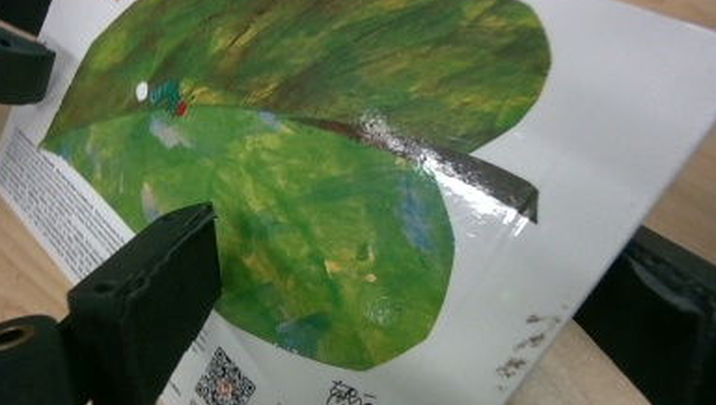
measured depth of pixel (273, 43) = 9.3cm
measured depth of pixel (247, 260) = 9.0cm
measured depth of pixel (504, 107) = 7.3cm
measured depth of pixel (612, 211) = 6.5cm
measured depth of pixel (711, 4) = 19.0cm
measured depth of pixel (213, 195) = 9.6cm
